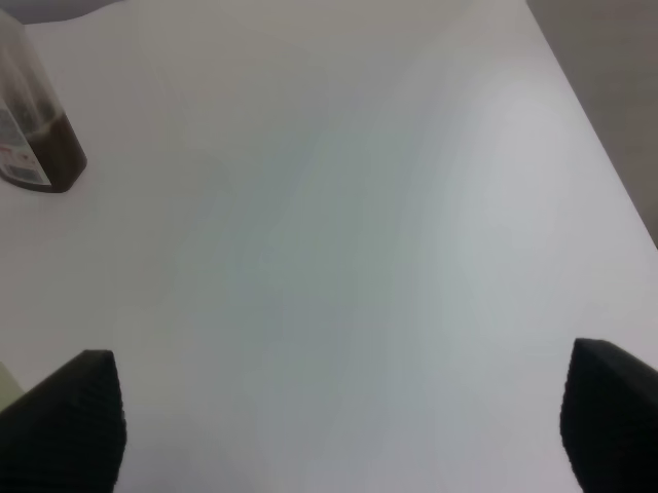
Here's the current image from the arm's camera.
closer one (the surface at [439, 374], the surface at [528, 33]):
The surface at [439, 374]
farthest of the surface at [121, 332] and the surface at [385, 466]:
The surface at [121, 332]
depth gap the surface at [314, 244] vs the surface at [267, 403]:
7.1 cm
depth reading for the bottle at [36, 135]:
41.6 cm
